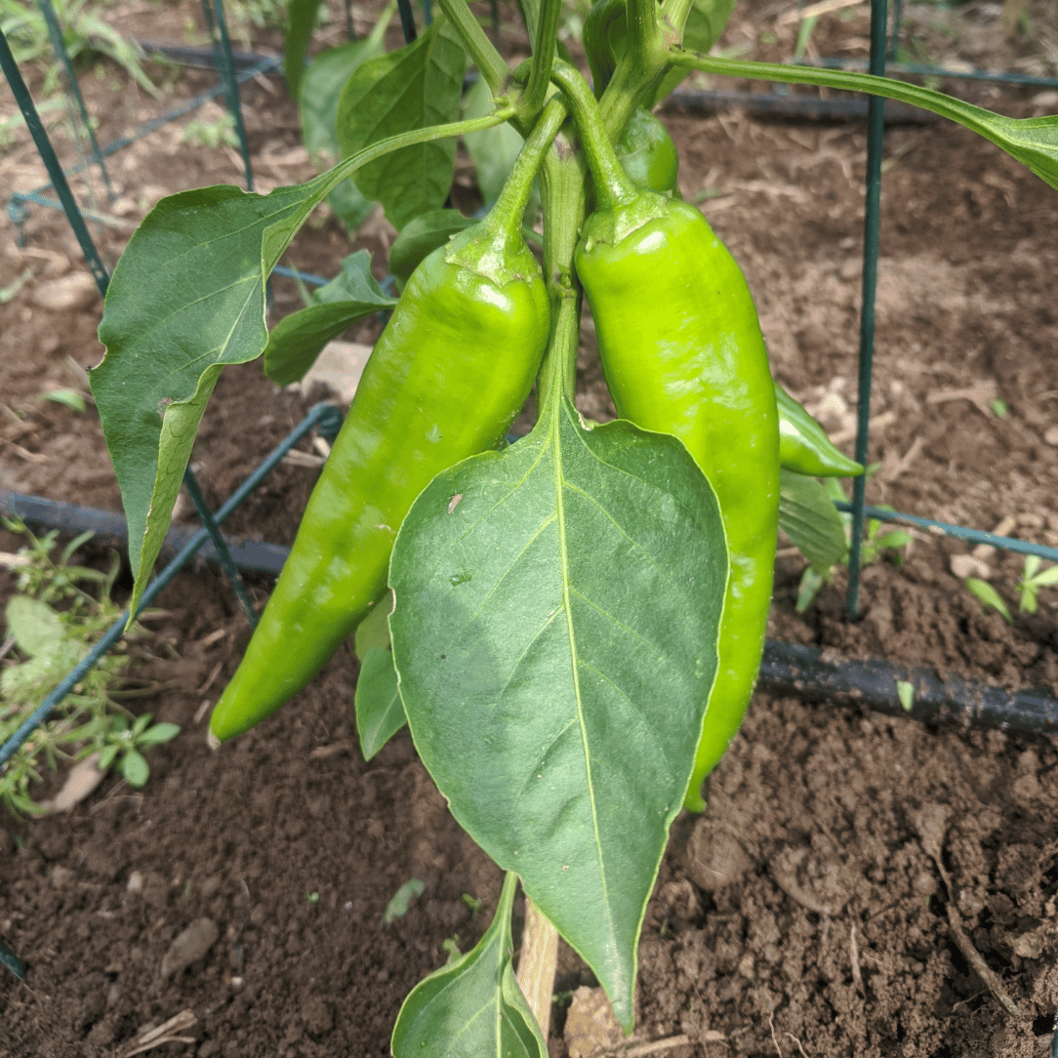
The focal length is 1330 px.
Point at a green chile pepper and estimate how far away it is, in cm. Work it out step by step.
Pixel: (687, 389)
Edges: (570, 72), (703, 807)
Span in the image = √((703 − 570)² + (807 − 72)²) = 747 px
Actual span ≈ 18.3 cm
Depth = focal length × actual span / span in the image = 1330 × 18.3 / 747 = 32.6 cm
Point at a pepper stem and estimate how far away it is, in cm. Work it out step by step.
Pixel: (594, 139)
Edges: (563, 62), (621, 204)
Span in the image = √((621 − 563)² + (204 − 62)²) = 153 px
Actual span ≈ 3.7 cm
Depth = focal length × actual span / span in the image = 1330 × 3.7 / 153 = 32.2 cm
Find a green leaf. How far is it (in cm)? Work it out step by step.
Pixel: (563, 665)
Edges: (554, 411), (627, 1024)
Span in the image = √((627 − 554)² + (1024 − 411)²) = 617 px
Actual span ≈ 13.8 cm
Depth = focal length × actual span / span in the image = 1330 × 13.8 / 617 = 29.7 cm
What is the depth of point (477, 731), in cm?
29.6
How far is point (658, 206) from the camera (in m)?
0.312
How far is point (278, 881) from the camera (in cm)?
48.8
